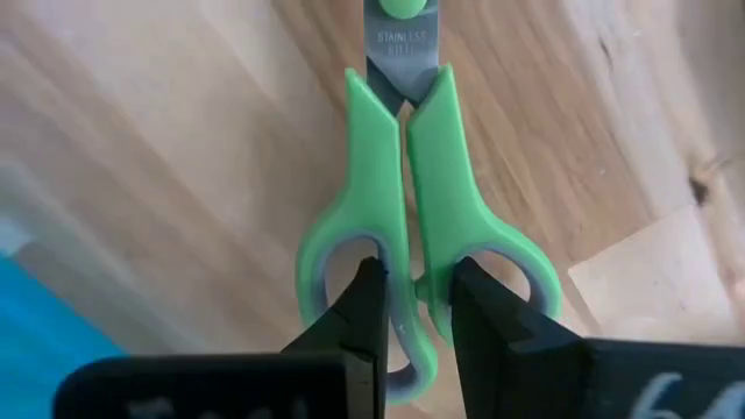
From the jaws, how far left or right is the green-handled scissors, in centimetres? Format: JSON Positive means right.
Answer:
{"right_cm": 1}
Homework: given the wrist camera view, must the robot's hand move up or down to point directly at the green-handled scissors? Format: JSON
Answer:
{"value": "up"}
